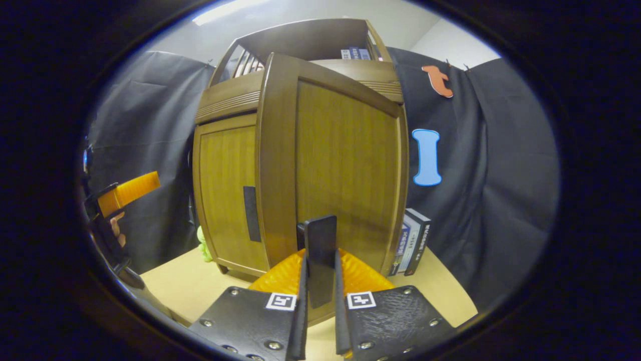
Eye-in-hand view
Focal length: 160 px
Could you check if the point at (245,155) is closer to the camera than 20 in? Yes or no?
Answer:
Yes
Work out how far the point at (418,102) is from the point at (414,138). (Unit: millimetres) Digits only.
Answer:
243
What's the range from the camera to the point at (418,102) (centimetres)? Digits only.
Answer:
62.5
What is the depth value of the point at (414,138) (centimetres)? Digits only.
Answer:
66.7
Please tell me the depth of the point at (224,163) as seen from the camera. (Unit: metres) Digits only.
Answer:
0.354
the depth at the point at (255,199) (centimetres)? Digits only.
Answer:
32.2
